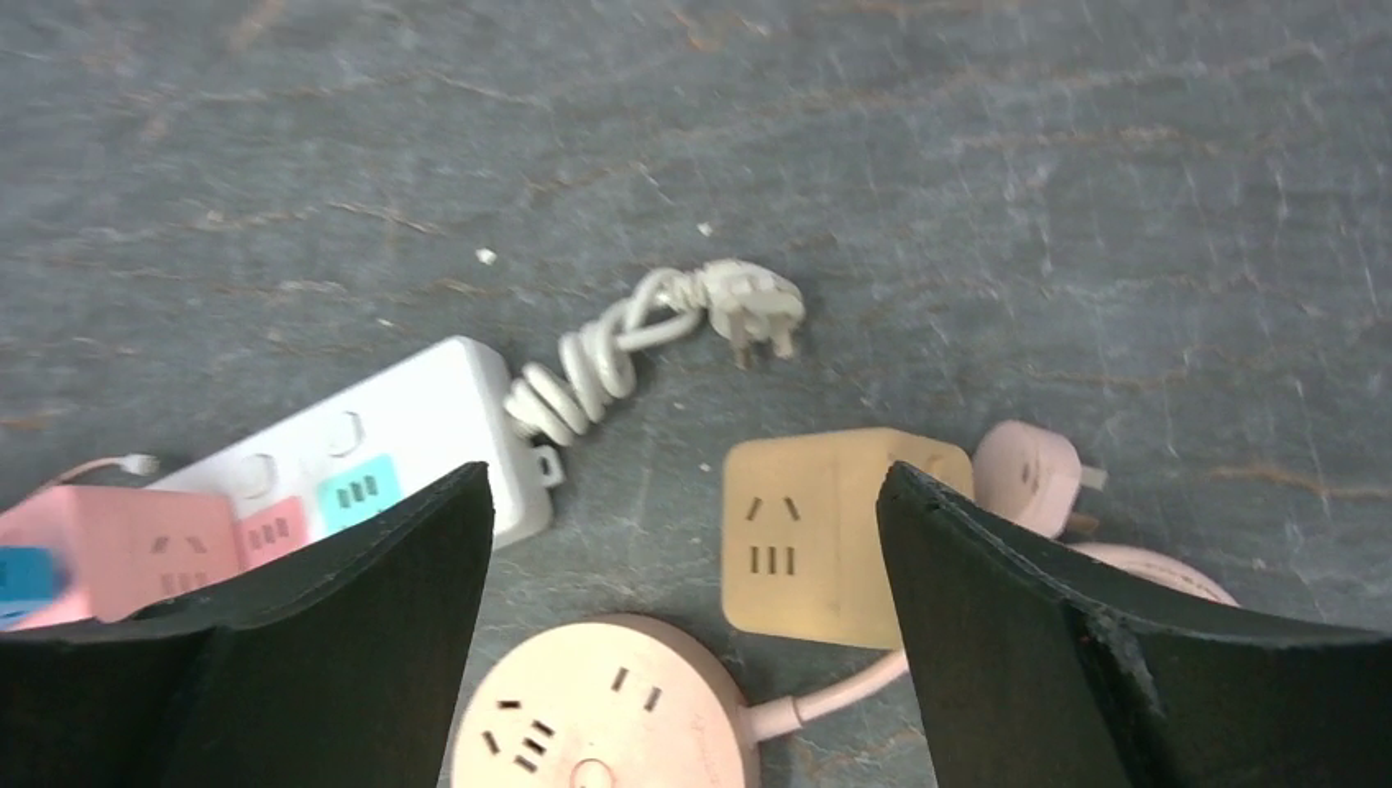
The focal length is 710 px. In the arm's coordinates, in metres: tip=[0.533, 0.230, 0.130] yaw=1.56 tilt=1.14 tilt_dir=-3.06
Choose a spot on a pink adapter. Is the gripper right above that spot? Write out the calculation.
Pink adapter: pixel (141, 542)
Going straight down, the gripper lands at: (732, 504)
Error right in the picture ≈ -0.197 m
Error up in the picture ≈ -0.009 m
Picture right, in the arm's axes = (cos(yaw), sin(yaw)) = (cos(1.56), sin(1.56)) = (0.011, 1.000)
Picture up, in the arm's axes = (-sin(yaw), cos(yaw)) = (-1.000, 0.011)
Move = error right · picture right + error up · picture up = -0.197 · (0.011, 1.000) + (-0.009) · (-1.000, 0.011) = (0.007, -0.197) m
Target = tip + move = (0.533, 0.230) + (0.007, -0.197) = (0.540, 0.033) m
Length of the move = √(0.007² + (-0.197)²) = 0.197 m
Lined up (within 0.02 m)? 0.197 ≥ 0.02, so no
